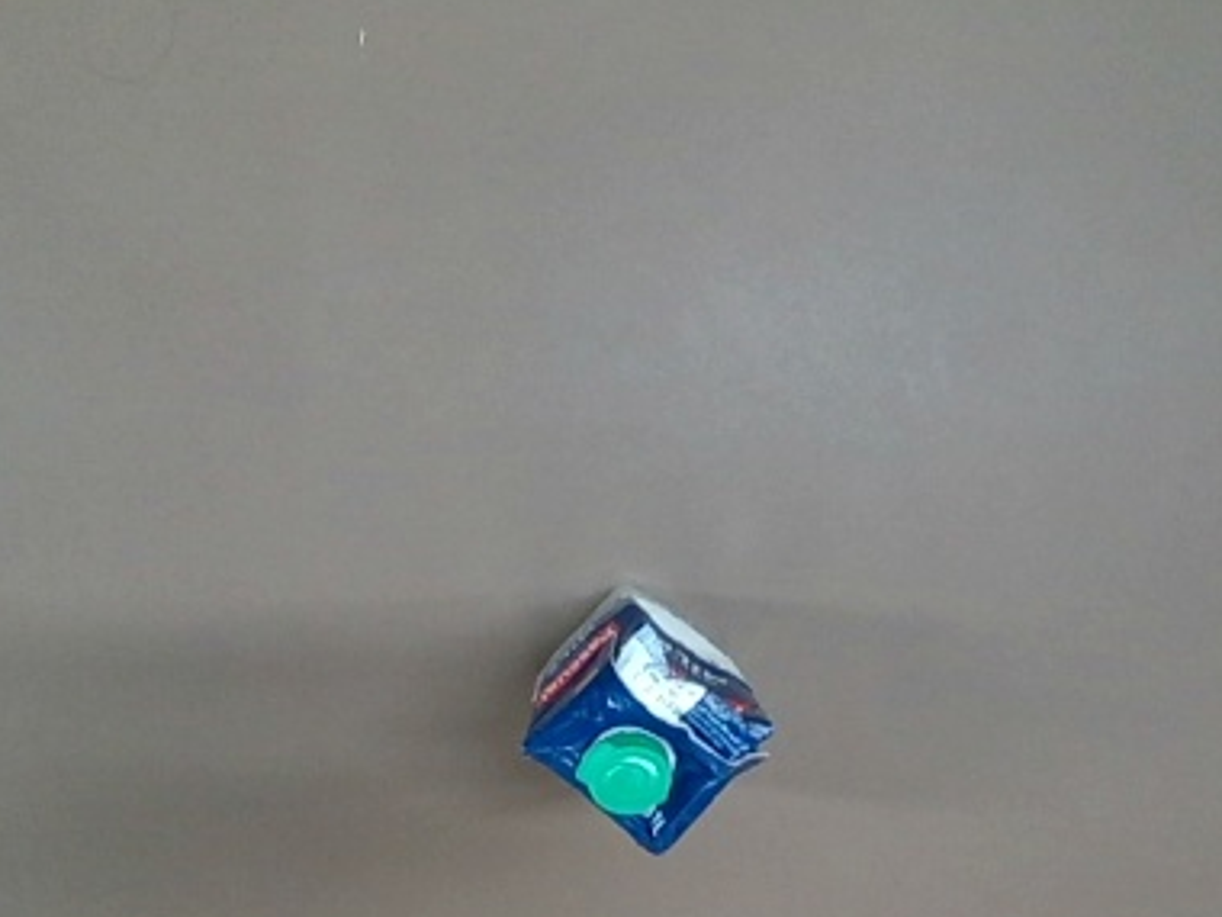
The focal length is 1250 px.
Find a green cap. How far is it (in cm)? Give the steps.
Pixel: (625, 767)
Endpoints: (586, 751), (667, 791)
Size in the image = sqrt((667 - 586)^2 + (791 - 751)^2) = 90 px
Real size ≈ 3.2 cm
Distance from the camera = focal length * real size / size in the image = 1250 * 3.2 / 90 = 44.4 cm
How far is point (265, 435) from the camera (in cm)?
62.7
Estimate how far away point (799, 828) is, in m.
0.658
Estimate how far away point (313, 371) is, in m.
0.624
